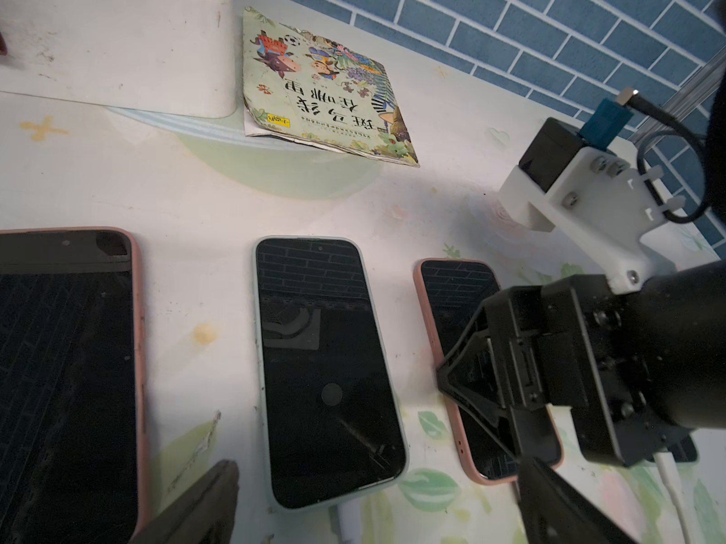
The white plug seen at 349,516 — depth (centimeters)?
The white plug seen at 349,516 sits about 14.1 centimeters away.
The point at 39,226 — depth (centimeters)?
The point at 39,226 sits about 17.3 centimeters away.
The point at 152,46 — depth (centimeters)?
The point at 152,46 sits about 21.8 centimeters away.
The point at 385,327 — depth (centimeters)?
The point at 385,327 sits about 20.5 centimeters away.
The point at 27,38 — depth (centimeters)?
The point at 27,38 sits about 20.1 centimeters away.
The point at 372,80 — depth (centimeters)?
The point at 372,80 sits about 37.3 centimeters away.
